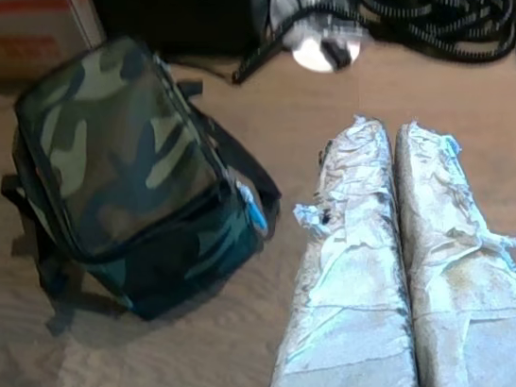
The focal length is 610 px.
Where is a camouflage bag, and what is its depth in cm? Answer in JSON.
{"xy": [131, 176], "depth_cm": 70.1}
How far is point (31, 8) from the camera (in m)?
0.886
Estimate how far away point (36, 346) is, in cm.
76.0
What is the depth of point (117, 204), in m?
0.680
